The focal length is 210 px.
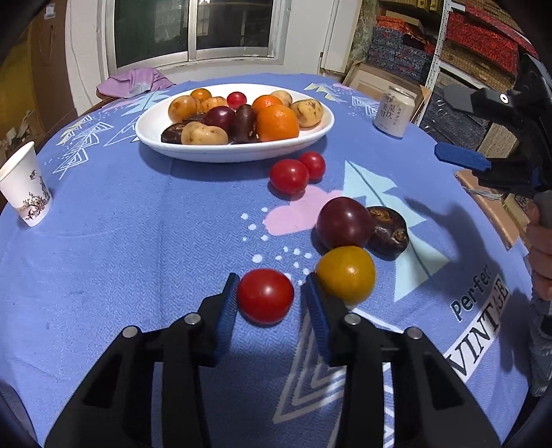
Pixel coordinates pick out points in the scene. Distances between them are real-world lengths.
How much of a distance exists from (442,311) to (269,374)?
142mm

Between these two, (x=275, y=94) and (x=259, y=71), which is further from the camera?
(x=259, y=71)

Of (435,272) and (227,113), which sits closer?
(435,272)

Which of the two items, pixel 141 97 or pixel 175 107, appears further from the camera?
pixel 141 97

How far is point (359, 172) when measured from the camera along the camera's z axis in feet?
0.731

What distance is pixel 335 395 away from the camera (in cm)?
8.7

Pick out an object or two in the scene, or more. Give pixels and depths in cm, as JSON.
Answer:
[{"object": "blue-clothed desk", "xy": [137, 242], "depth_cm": 13.8}, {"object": "small round red tomato", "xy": [264, 297], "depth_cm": 10.1}, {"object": "yellow-orange round fruit", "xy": [345, 274], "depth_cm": 10.4}]

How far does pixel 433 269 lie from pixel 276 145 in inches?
6.96

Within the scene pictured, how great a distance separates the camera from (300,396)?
0.287 ft

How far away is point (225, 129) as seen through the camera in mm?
195

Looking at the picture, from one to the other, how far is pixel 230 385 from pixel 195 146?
0.170 metres

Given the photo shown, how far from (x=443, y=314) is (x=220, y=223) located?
19.6 centimetres

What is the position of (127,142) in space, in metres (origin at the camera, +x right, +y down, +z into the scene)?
(-0.208, -0.121, 0.233)

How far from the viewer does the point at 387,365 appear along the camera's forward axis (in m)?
0.098

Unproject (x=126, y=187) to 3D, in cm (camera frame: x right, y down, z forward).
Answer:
(-14.7, -4.0, 17.4)

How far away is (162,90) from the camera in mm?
387

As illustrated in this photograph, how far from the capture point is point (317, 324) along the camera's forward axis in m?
0.085

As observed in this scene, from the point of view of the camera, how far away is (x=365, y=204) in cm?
18.9
